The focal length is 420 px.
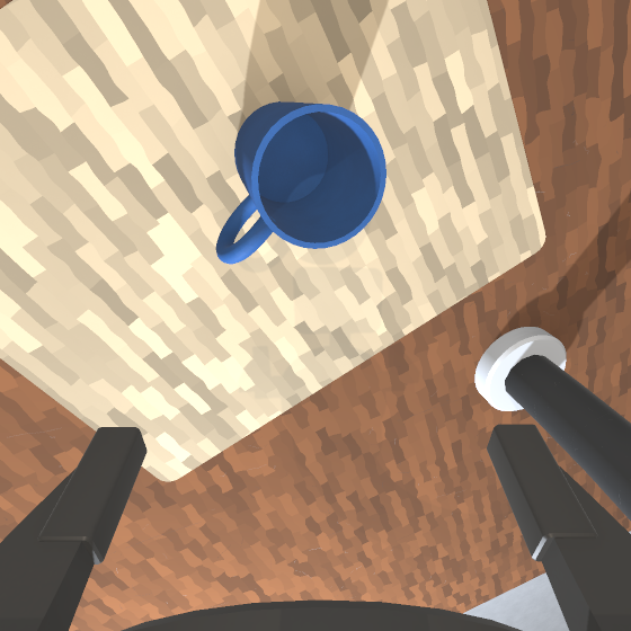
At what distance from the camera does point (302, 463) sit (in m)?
0.42

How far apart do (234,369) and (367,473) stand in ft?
0.66

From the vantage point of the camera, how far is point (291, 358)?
0.36m

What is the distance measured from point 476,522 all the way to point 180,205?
1.715 ft

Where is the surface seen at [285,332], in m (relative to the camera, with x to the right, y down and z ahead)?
(-0.024, 0.014, 0.345)

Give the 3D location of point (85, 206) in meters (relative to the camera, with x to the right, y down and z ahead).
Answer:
(-0.146, -0.069, 0.267)

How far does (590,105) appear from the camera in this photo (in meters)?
0.32

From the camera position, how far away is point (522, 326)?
407 millimetres

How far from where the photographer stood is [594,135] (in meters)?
0.33

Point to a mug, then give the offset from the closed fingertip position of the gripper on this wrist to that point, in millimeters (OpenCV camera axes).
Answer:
[303, 177], offset (-8, -126, 181)

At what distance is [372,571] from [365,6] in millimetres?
588

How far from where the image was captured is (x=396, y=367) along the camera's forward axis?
391 millimetres

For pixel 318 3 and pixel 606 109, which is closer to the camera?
pixel 318 3

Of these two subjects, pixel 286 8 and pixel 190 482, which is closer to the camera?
pixel 286 8

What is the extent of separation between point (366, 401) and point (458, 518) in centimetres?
25.2

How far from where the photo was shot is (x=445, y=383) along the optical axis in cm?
41.7

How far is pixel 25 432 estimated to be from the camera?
0.33 m

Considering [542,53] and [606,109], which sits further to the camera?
[606,109]
